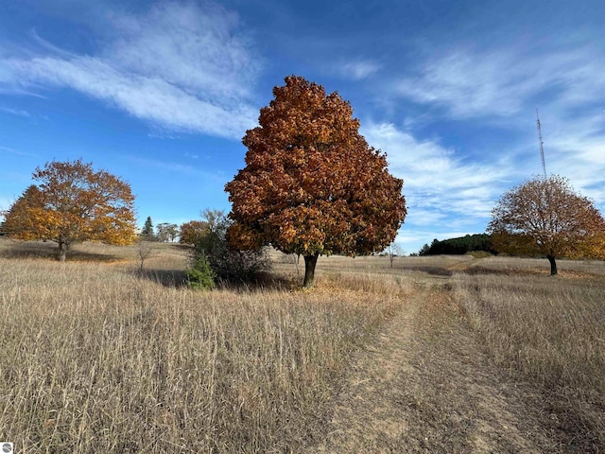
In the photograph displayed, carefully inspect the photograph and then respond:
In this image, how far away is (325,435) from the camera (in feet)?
11.9

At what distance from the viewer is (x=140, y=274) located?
19000 millimetres

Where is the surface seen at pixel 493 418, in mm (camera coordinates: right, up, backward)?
(2584, -2584, -4121)

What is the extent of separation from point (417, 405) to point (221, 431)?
2721 millimetres

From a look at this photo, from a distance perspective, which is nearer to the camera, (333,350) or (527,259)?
(333,350)

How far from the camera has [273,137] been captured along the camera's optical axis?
13758mm

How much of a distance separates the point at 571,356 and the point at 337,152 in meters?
9.98

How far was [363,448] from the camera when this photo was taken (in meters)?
3.42

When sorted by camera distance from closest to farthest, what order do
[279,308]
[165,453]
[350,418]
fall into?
[165,453]
[350,418]
[279,308]

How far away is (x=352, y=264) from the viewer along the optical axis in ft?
152

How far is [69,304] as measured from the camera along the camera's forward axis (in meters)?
8.55

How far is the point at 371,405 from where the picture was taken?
438 centimetres

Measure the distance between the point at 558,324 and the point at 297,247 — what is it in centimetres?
851

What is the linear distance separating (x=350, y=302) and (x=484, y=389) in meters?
6.46

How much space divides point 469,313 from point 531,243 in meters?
22.2

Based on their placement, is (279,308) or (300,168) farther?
(300,168)

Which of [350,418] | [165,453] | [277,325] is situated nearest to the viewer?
[165,453]

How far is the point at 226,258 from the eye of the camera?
1614cm

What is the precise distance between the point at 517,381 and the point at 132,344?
6923 millimetres

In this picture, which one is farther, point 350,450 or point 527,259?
point 527,259

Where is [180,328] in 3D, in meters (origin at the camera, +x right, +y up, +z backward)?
(-2.72, -2.26, -6.78)

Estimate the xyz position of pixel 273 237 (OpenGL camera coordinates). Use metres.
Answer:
(-1.21, -0.46, -12.85)

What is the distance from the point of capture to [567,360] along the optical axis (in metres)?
5.67
